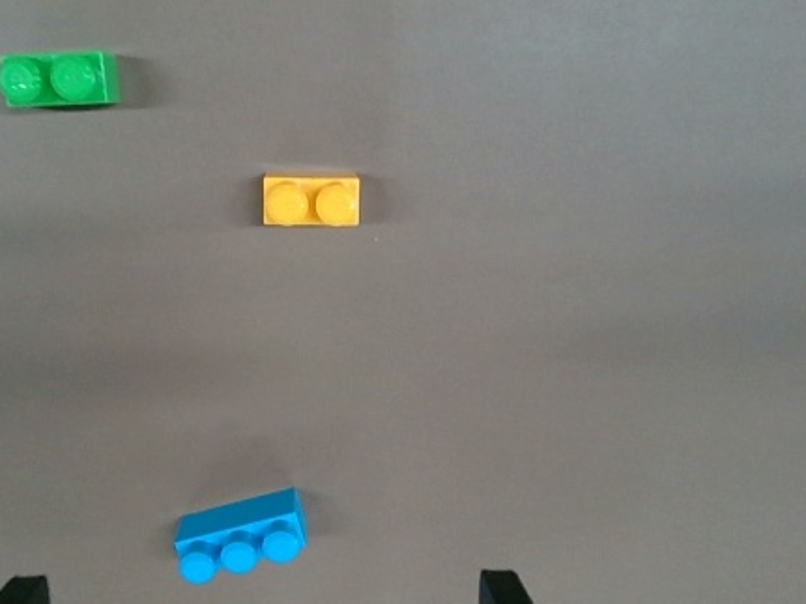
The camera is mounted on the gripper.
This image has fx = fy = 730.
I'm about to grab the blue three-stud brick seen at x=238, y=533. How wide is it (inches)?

2.1

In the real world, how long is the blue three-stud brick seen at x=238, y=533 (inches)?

3.9

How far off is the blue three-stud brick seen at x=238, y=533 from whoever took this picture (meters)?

0.540

